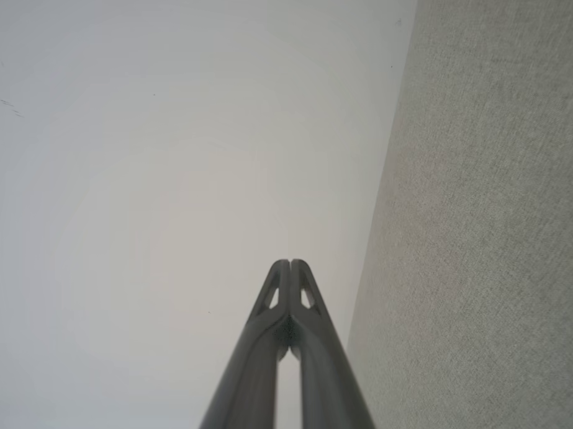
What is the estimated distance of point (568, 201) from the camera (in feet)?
0.424

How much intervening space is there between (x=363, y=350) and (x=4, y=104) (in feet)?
2.276

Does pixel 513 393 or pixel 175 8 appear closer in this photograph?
pixel 513 393

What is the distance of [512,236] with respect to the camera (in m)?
0.158

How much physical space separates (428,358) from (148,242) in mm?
562

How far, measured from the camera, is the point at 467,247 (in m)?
0.193

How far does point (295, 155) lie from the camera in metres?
0.606

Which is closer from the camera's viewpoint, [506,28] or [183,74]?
[506,28]

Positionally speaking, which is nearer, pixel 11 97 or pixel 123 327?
pixel 11 97

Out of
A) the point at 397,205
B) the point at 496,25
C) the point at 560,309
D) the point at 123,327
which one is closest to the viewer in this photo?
the point at 560,309

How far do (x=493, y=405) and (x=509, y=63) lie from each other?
19.0 centimetres

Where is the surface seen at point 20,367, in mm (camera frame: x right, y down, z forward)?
(-649, 372, 699)

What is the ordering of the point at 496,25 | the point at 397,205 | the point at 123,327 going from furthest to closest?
the point at 123,327 → the point at 397,205 → the point at 496,25

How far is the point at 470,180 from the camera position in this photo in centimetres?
19.3

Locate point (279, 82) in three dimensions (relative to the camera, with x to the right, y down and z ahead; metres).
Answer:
(-0.012, -0.230, 0.555)

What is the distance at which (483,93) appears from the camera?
18.6cm

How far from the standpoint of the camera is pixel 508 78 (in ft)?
0.548

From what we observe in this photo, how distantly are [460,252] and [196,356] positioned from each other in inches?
27.98

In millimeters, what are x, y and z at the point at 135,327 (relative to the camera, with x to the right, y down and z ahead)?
(-354, 262, 694)

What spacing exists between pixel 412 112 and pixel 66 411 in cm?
104.6

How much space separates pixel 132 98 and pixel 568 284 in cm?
61.0

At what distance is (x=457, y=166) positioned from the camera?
0.687 ft

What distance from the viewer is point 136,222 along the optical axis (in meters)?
0.611
